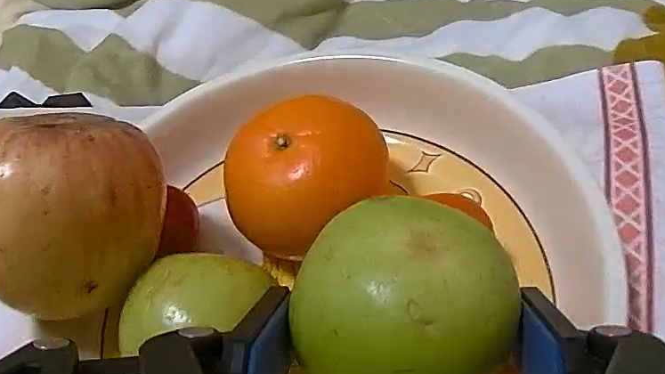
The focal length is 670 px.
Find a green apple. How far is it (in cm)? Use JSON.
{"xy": [403, 307], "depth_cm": 11.3}
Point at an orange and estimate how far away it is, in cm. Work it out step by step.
Pixel: (306, 172)
Edges: (232, 219), (371, 119)
Size in the image = sqrt((371 - 232)**2 + (219 - 119)**2) = 171 px
Real size ~ 5.8 cm
Depth = focal length * real size / size in the image = 670 * 5.8 / 171 = 22.7 cm
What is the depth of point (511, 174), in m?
0.235
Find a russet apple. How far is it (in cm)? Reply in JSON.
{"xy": [53, 210], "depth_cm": 16.4}
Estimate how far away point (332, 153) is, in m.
0.213
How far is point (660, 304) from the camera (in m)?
0.206
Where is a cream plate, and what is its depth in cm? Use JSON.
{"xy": [546, 190], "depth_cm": 22.2}
